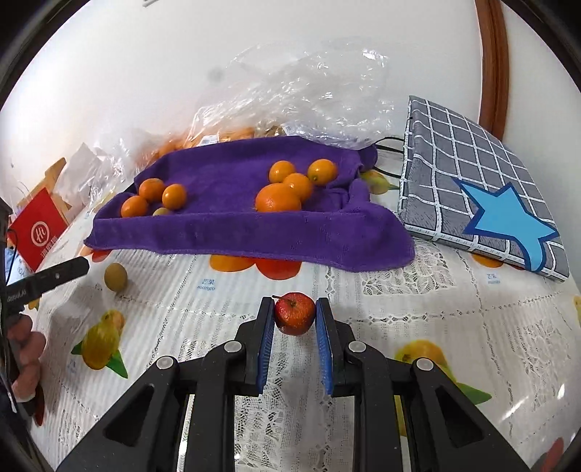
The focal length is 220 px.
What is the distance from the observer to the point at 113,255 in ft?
0.70

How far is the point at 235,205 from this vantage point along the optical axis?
0.796 feet

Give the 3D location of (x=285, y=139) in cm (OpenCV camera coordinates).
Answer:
(-1.5, -16.4, 31.2)

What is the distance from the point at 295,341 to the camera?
0.13m

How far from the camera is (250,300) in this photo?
0.16 meters

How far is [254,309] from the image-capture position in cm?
15.4

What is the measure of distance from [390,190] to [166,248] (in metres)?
0.26

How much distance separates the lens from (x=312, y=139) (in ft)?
0.97

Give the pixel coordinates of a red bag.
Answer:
(35,227)

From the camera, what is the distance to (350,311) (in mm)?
145

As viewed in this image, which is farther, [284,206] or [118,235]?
[118,235]

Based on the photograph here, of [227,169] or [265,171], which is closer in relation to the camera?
[265,171]

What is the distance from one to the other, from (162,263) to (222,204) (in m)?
0.10

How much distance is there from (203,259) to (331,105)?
11.79 inches

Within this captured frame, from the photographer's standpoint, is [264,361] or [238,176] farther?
[238,176]

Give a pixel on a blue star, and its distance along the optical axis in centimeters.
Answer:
[483, 203], 18.4 centimeters

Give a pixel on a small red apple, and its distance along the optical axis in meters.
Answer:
[295,312], 0.108 meters

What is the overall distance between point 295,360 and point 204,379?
0.253 feet

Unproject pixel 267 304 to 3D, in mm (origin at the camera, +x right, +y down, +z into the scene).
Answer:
(-14, 29, 109)

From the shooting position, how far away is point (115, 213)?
0.24 meters

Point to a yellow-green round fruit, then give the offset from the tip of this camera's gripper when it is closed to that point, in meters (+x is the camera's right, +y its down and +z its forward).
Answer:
[115, 276], offset (-0.173, -0.009, 0.034)

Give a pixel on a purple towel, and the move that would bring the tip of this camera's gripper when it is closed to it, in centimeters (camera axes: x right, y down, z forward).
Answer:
(251, 232), offset (-3.6, -4.8, 4.8)
